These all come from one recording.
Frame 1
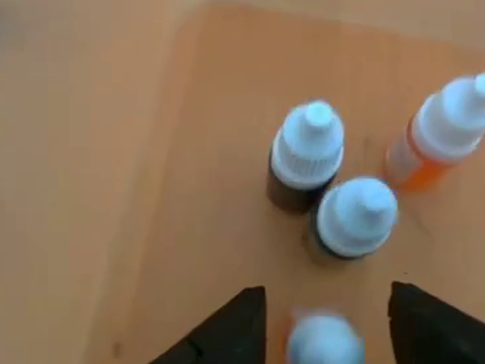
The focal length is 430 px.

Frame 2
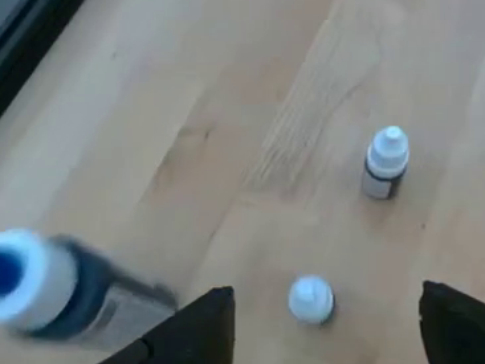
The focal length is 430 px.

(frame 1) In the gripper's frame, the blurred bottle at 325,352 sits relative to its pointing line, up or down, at 0.4 cm down.
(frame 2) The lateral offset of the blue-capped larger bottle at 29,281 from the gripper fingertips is 8.0 cm to the left.
